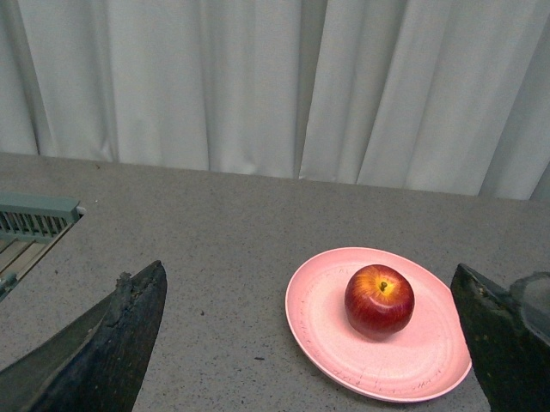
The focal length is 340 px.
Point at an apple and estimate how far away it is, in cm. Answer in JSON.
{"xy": [379, 299], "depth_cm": 38.2}
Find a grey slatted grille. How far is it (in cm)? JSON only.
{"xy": [30, 219], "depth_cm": 63.1}
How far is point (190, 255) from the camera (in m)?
0.529
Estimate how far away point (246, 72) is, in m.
0.648
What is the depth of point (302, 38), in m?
0.614
